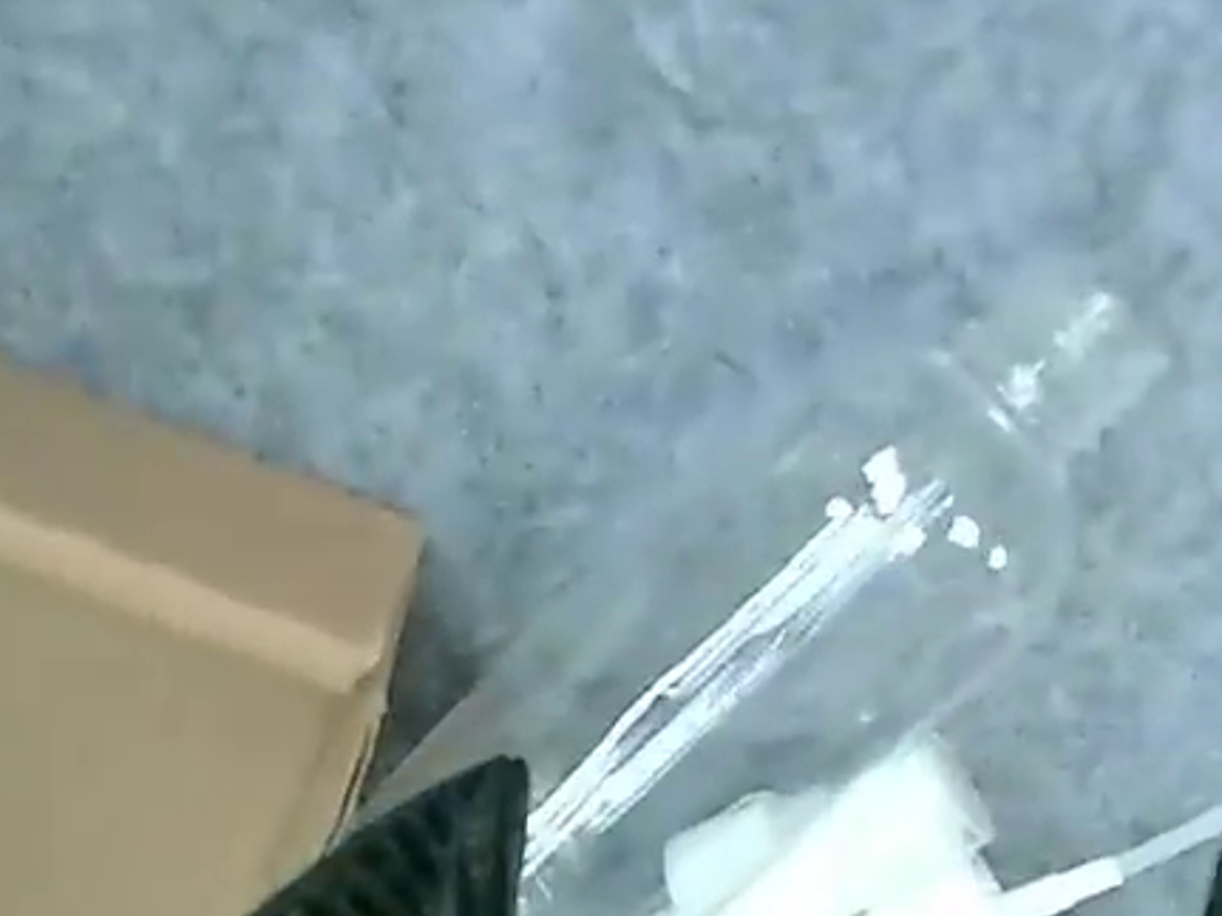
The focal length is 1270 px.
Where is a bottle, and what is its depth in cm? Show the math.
Location: (826, 582)
Opposite edges: (649, 508), (877, 773)
Size in pixels = √((877 - 649)² + (773 - 508)²) = 350 px
True size ≈ 4.8 cm
Distance from the camera = focal length × true size / size in pixels = 1270 × 4.8 / 350 = 17.4 cm
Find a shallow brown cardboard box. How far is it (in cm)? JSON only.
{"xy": [46, 659], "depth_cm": 17.5}
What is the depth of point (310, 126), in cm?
14.8
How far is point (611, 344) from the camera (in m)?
0.16
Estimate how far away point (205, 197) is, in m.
0.15
